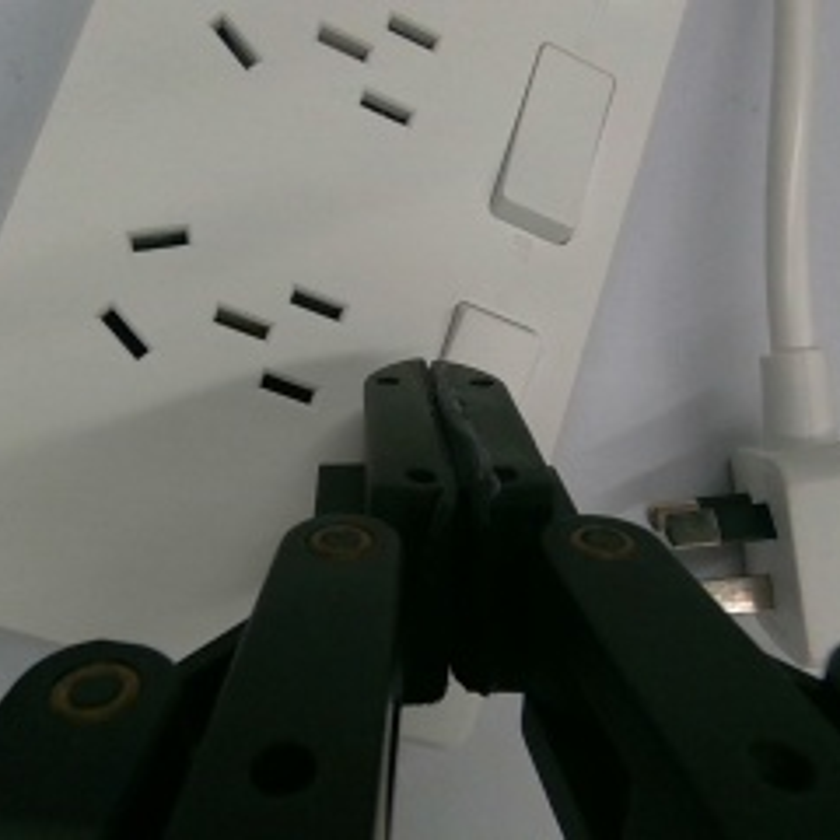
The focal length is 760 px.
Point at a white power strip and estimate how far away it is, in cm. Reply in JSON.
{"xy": [320, 201], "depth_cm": 10.9}
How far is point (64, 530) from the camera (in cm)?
9.9
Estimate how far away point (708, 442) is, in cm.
14.9
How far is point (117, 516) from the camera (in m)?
0.101
